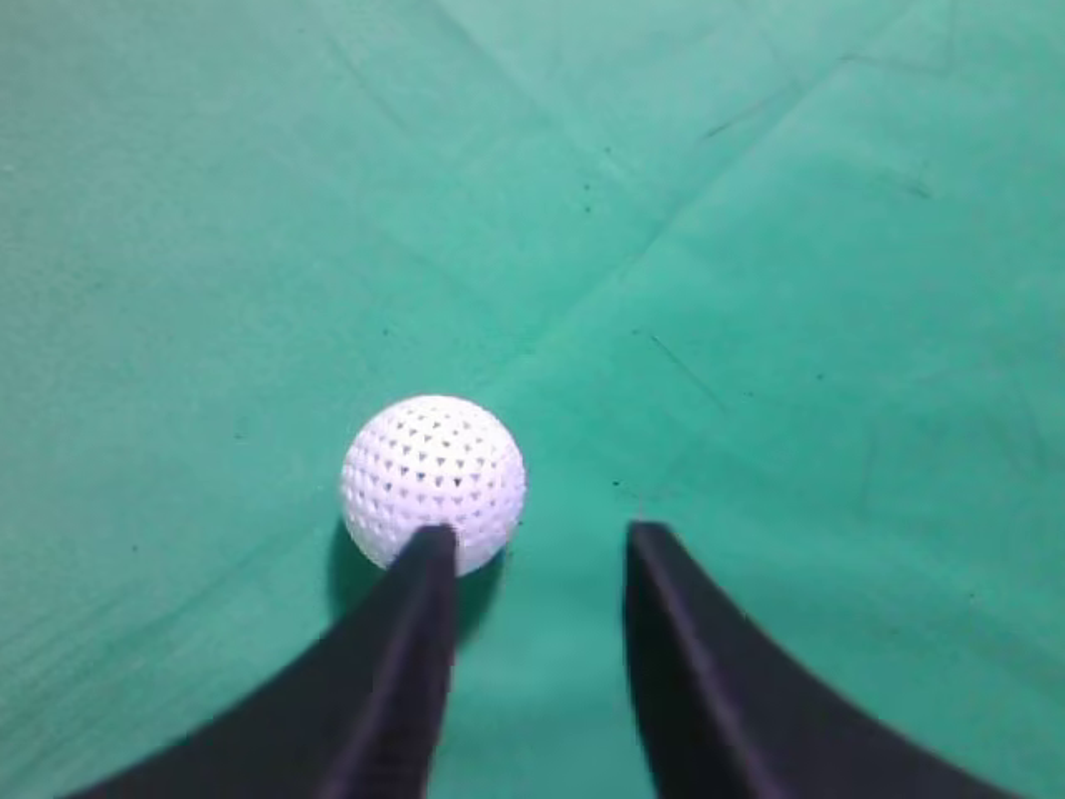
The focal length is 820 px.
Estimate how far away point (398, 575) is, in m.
0.098
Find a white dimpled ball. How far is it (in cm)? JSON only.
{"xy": [435, 461], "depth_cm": 16.6}
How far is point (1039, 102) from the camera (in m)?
0.235
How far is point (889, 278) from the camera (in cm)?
22.3
